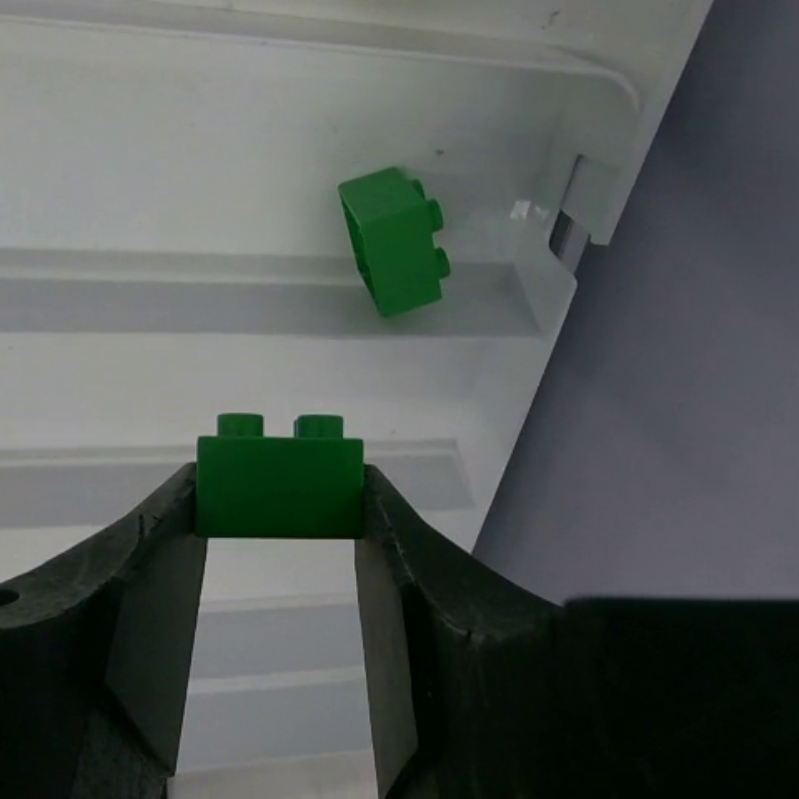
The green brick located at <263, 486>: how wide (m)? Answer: 0.020m
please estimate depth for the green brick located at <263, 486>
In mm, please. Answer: 133mm
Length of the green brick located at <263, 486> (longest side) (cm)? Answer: 3.3cm
